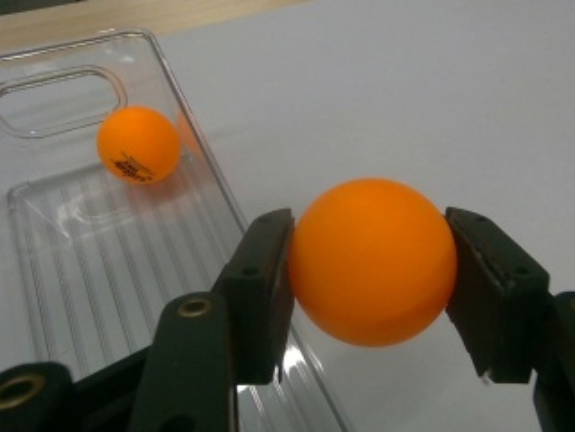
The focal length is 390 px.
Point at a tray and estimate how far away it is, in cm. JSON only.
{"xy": [79, 247], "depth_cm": 19.6}
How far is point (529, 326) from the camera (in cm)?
7.0
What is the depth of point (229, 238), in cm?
20.8
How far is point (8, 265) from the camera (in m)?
0.187
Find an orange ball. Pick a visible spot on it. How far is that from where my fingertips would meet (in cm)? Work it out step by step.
Where the fingertips would meet: pixel (364, 242), depth ≈ 11.4 cm
Orange ball: pixel (139, 139), depth ≈ 19.0 cm
Forward = object depth − fingertip depth = 19.0 − 11.4 = 7.6 cm
Right of the fingertips ≈ -10.3 cm
Down from the fingertips ≈ -4.5 cm
Total distance = √(forward² + right² + down²) = √(7.6² + (-10.3)² + (-4.5)²) = 13.6 cm
